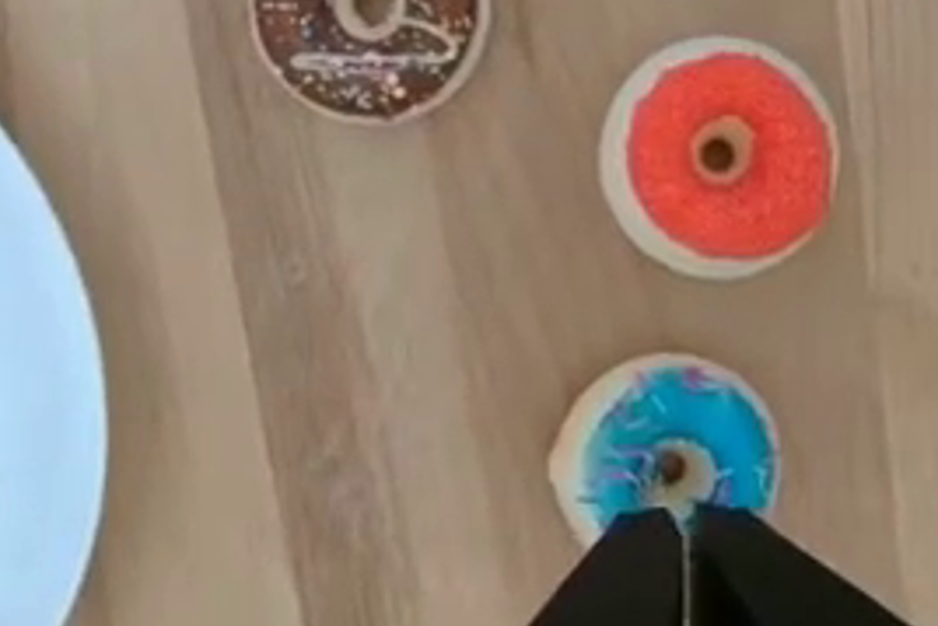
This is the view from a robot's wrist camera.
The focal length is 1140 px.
Question: How wide is the small red donut near [715, 127], so I know how far to open the claw?
A. 4.7 centimeters B. 8.4 centimeters
Answer: A. 4.7 centimeters

Question: What is the direct line distance between the small red donut near [715, 127] and the small blue donut near [670, 442]?
A. 18.3 centimeters B. 6.7 centimeters C. 4.1 centimeters D. 11.1 centimeters
Answer: B. 6.7 centimeters

